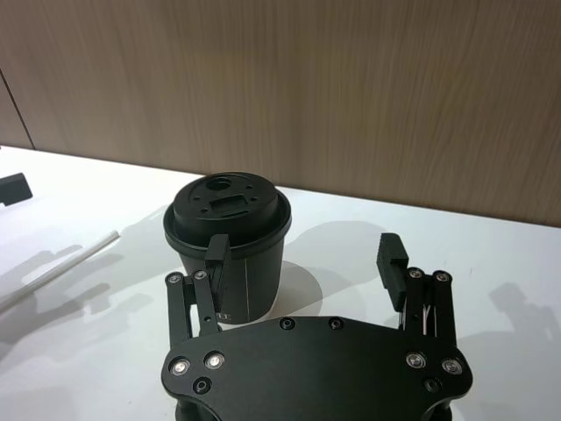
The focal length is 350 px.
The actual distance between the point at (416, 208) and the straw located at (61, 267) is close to 39.1 cm.
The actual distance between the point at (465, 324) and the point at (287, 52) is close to 31.5 cm.
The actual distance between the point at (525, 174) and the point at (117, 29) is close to 50.1 cm.
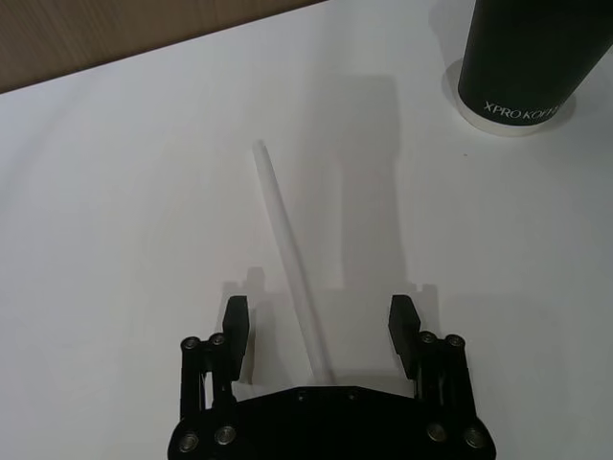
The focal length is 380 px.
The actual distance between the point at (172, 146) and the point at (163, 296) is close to 11.6 cm.
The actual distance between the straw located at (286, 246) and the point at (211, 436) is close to 12.2 cm.
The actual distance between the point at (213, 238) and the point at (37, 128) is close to 17.7 cm.
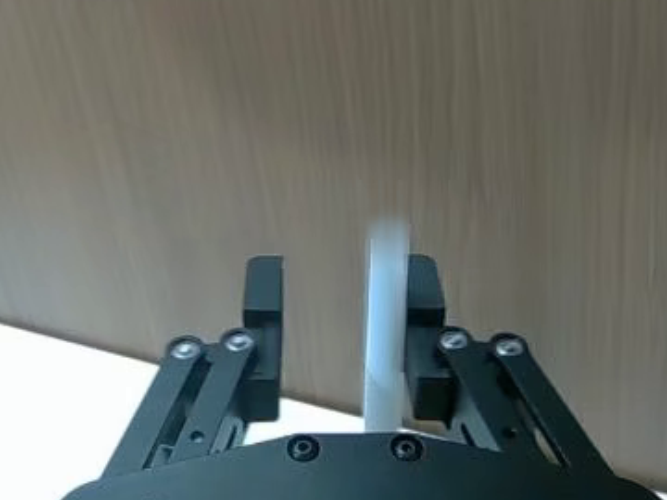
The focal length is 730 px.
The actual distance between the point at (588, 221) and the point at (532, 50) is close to 7.6 cm.
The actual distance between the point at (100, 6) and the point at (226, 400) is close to 29.9 cm.
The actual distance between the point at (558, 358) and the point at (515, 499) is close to 24.6 cm.
